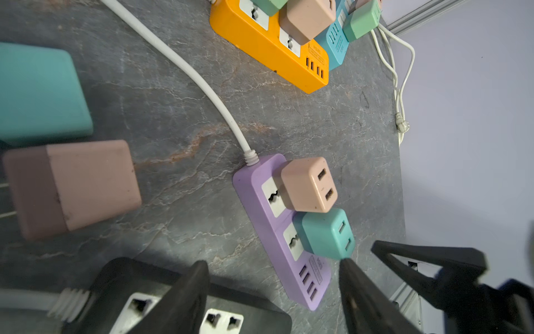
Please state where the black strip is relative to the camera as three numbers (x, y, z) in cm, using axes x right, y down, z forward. (-3.6, 10.3, 13.4)
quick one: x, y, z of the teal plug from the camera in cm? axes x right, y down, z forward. (4.9, 5.8, 16.6)
